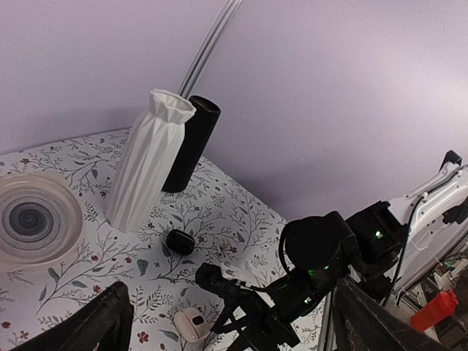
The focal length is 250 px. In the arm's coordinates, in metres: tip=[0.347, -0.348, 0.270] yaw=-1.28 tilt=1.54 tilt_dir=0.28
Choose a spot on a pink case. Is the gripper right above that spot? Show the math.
Pink case: at (191, 324)
Spot straight below the gripper: below the picture
Gap right in the picture ≈ 0.075 m
Gap up in the picture ≈ 0.124 m
Picture right, in the arm's axes = (cos(yaw), sin(yaw)) = (cos(-1.28), sin(-1.28)) = (0.287, -0.958)
Picture up, in the arm's axes = (-sin(yaw), cos(yaw)) = (0.958, 0.287)
Move = gap right × picture right + gap up × picture up = 0.075 × (0.287, -0.958) + 0.124 × (0.958, 0.287) = (0.140, -0.036) m
Target = tip + move = (0.347, -0.348) + (0.140, -0.036) = (0.487, -0.384) m
Length of the move = √(0.140² + (-0.036)²) = 0.145 m
Lined up (within 0.02 m)? 0.145 ≥ 0.02, so no
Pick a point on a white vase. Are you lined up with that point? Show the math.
White vase: at (145, 157)
Spot straight below the gripper: below the picture
Gap right in the picture ≈ -0.082 m
Gap up in the picture ≈ 0.241 m
Picture right, in the arm's axes = (cos(yaw), sin(yaw)) = (cos(-1.28), sin(-1.28)) = (0.287, -0.958)
Picture up, in the arm's axes = (-sin(yaw), cos(yaw)) = (0.958, 0.287)
Move = gap right × picture right + gap up × picture up = -0.082 × (0.287, -0.958) + 0.241 × (0.958, 0.287) = (0.207, 0.148) m
Target = tip + move = (0.347, -0.348) + (0.207, 0.148) = (0.554, -0.200) m
Length of the move = √(0.207² + 0.148²) = 0.254 m
Lined up (within 0.02 m)? 0.254 ≥ 0.02, so no
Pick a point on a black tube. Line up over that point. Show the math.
Black tube: at (191, 142)
Spot straight below the gripper: below the picture
Gap right in the picture ≈ -0.032 m
Gap up in the picture ≈ 0.408 m
Picture right, in the arm's axes = (cos(yaw), sin(yaw)) = (cos(-1.28), sin(-1.28)) = (0.287, -0.958)
Picture up, in the arm's axes = (-sin(yaw), cos(yaw)) = (0.958, 0.287)
Move = gap right × picture right + gap up × picture up = -0.032 × (0.287, -0.958) + 0.408 × (0.958, 0.287) = (0.382, 0.148) m
Target = tip + move = (0.347, -0.348) + (0.382, 0.148) = (0.729, -0.200) m
Length of the move = √(0.382² + 0.148²) = 0.410 m
Lined up before the move (within 0.02 m)? 0.410 ≥ 0.02, so no
